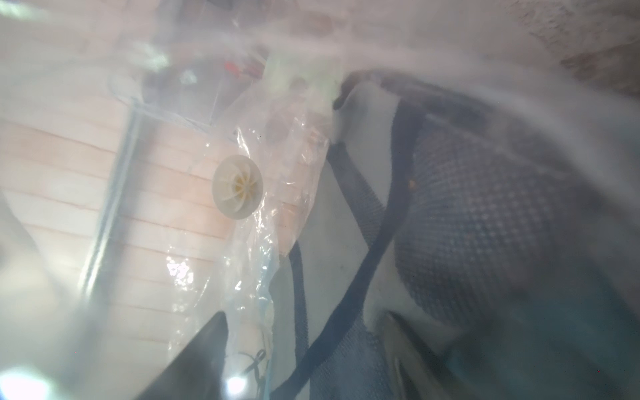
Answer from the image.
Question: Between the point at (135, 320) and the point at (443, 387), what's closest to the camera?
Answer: The point at (443, 387).

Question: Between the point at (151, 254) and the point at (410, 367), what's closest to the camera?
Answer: The point at (410, 367).

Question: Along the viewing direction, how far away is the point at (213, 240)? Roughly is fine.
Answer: Approximately 62 centimeters.

